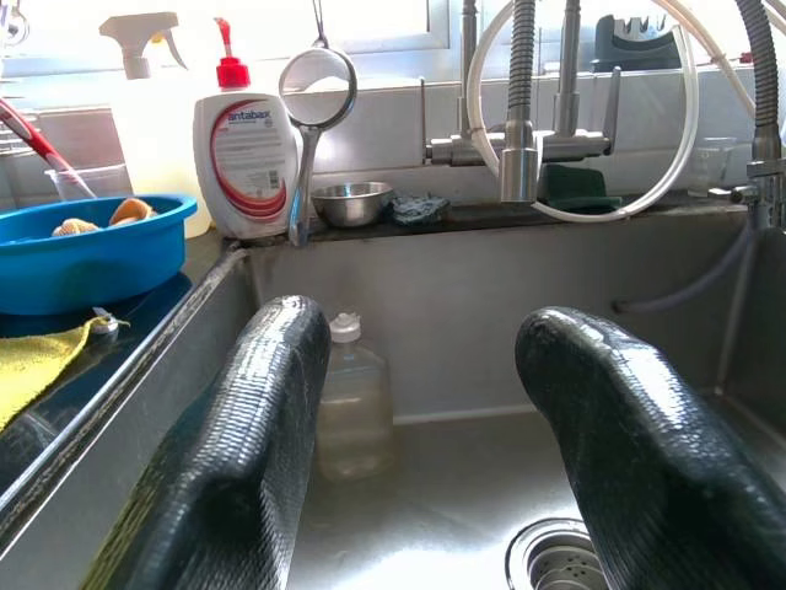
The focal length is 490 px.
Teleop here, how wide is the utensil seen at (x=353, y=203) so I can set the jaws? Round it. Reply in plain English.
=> The real-world width of the utensil seen at (x=353, y=203) is close to 8 cm.
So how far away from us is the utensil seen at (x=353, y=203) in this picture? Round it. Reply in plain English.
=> The utensil seen at (x=353, y=203) lies at roughly 48 cm from the camera.
